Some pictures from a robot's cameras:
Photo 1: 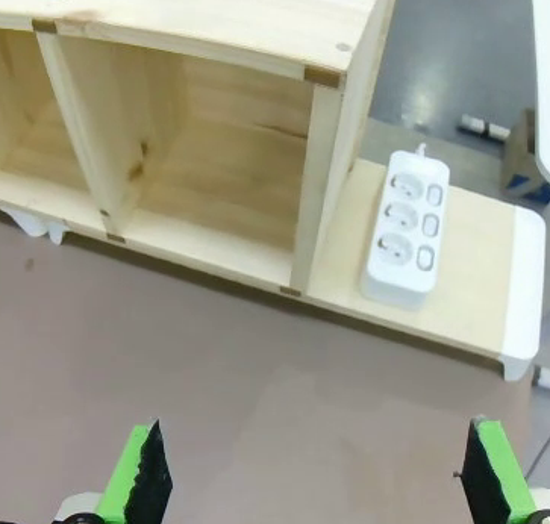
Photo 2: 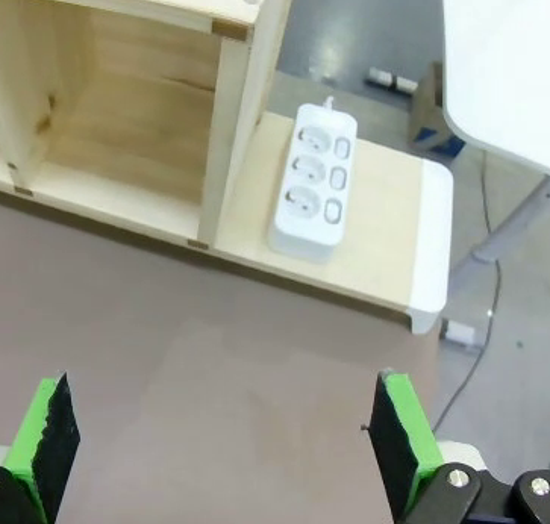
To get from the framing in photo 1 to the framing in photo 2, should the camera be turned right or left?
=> right
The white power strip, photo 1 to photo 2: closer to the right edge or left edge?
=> left edge
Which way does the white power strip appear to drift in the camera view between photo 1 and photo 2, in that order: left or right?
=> left
